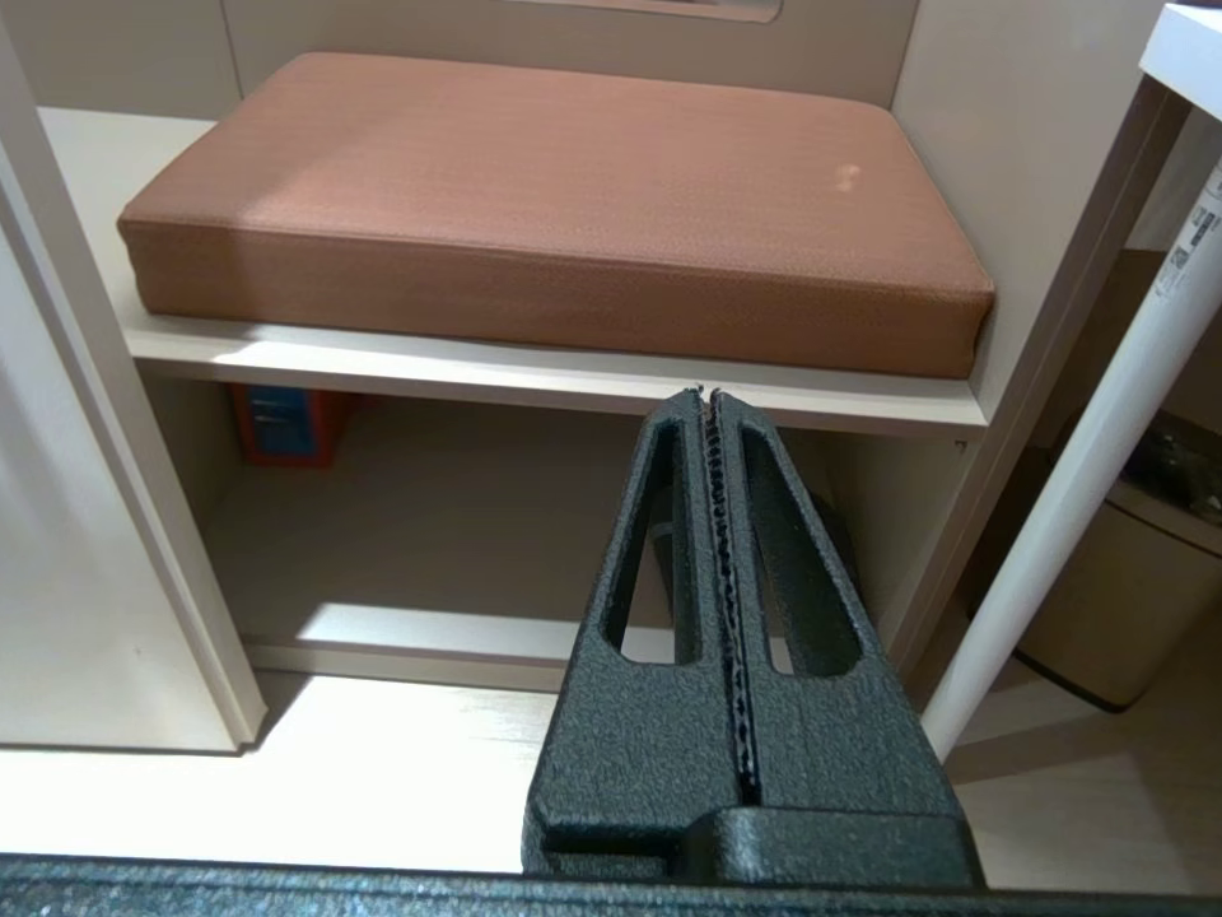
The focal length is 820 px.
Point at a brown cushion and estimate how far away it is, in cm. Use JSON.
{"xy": [448, 199], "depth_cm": 66.9}
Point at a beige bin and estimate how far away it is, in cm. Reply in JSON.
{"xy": [1156, 558], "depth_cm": 82.2}
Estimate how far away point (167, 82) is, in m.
0.983
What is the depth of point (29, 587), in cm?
67.2
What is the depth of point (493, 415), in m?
1.162
